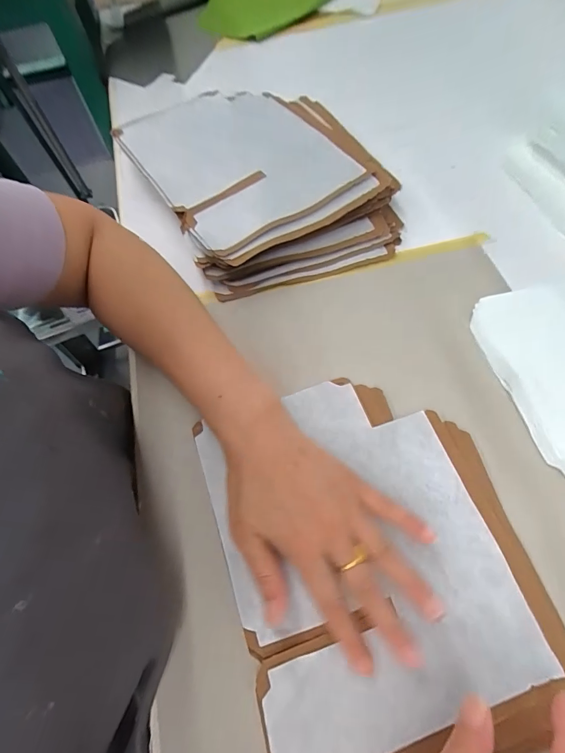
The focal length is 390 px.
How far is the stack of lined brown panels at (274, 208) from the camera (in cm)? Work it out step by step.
Edge pixels: (148, 180), (399, 182)
Actual size ~ 28.0 cm
Size in pixels = sqrt((399 - 148)**2 + (182 - 180)**2) = 251 px
Depth = focal length * actual size / size in pixels = 390 * 28.0 / 251 = 43.5 cm
